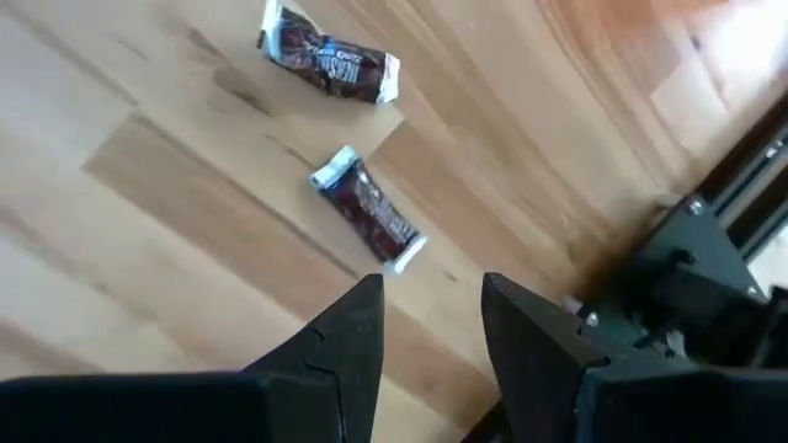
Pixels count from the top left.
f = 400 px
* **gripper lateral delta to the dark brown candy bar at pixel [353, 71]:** Left by 0.035 m.
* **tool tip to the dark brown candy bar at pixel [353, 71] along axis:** 0.123 m.
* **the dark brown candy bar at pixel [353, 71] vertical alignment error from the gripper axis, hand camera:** Up by 0.056 m.
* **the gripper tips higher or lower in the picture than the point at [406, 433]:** Higher.
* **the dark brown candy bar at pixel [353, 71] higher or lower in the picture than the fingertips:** Higher.
